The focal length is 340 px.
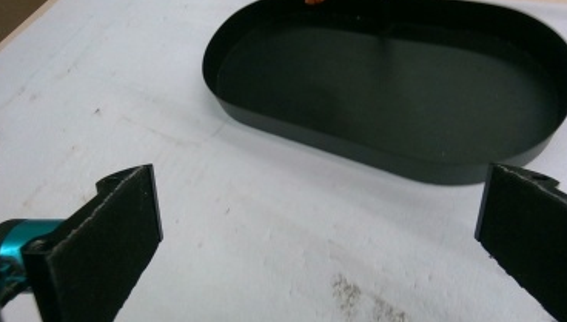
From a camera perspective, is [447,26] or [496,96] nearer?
[496,96]

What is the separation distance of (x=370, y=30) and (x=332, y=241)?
0.676 feet

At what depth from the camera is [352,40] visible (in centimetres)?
31.9

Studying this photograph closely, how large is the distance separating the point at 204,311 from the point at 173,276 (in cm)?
3.8

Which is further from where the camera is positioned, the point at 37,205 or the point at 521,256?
the point at 37,205

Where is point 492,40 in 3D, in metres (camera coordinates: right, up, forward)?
(0.171, 0.098, 0.273)

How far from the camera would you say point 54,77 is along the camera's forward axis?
1.440 ft

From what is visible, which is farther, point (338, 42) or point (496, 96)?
point (338, 42)

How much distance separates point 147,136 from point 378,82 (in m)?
0.22

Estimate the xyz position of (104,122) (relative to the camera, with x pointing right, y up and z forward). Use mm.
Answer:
(-195, 42, 360)

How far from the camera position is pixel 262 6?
0.35 metres

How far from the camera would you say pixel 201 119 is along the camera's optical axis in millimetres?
323

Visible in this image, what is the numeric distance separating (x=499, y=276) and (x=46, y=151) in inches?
16.80

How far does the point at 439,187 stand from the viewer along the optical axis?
229mm

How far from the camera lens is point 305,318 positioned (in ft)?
0.69

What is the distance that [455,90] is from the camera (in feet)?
0.86

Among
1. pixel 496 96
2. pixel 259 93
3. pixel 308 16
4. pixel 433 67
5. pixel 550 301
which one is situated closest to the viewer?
pixel 550 301

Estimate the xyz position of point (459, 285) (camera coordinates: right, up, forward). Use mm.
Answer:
(104, -74, 197)

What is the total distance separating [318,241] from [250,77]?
179mm

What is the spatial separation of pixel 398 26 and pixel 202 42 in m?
0.21

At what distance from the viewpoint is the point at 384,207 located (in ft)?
0.76

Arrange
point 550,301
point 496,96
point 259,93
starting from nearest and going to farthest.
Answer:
point 550,301 < point 496,96 < point 259,93

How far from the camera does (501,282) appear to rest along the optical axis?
0.630ft
